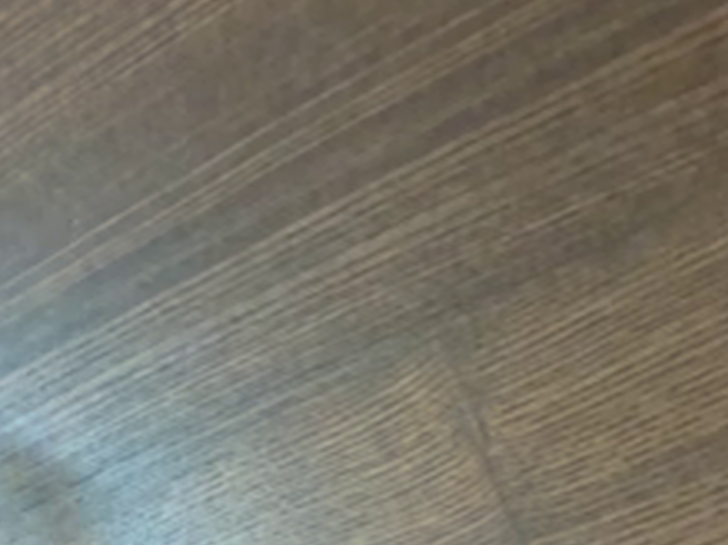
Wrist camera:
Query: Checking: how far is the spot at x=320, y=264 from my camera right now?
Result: 28.5 centimetres
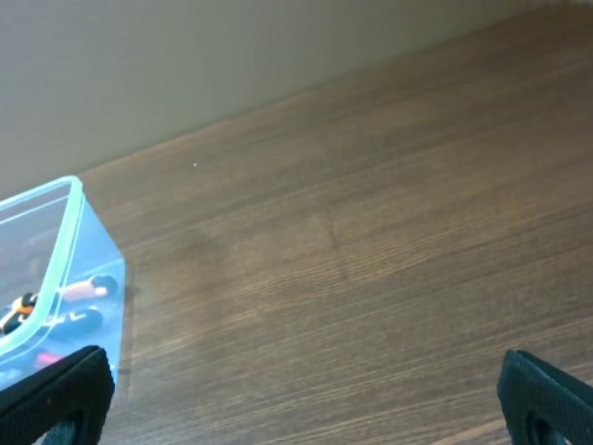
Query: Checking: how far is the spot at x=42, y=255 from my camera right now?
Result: 38.0 centimetres
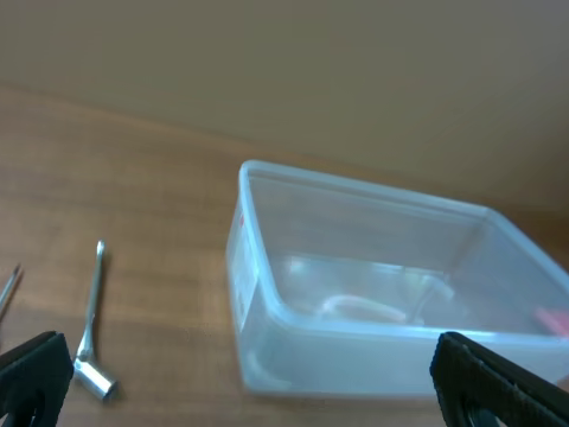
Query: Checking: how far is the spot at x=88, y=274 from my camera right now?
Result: 31.5 centimetres
